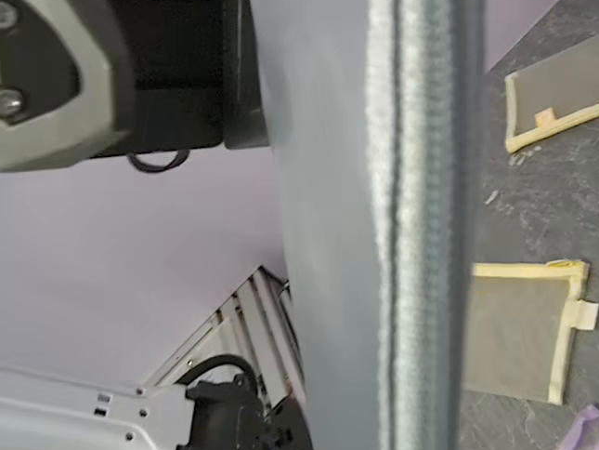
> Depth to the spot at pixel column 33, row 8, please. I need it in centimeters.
15.2 centimeters, roughly.
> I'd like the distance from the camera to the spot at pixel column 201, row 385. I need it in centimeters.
54.9 centimeters from the camera.
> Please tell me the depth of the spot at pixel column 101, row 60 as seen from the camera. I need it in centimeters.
Looks like 14.8 centimeters.
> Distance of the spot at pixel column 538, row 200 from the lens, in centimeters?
Somewhere near 58.2 centimeters.
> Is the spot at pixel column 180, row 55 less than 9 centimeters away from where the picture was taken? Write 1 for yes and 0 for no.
0
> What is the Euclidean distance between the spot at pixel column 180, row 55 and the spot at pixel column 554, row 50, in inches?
I get 24.1 inches.
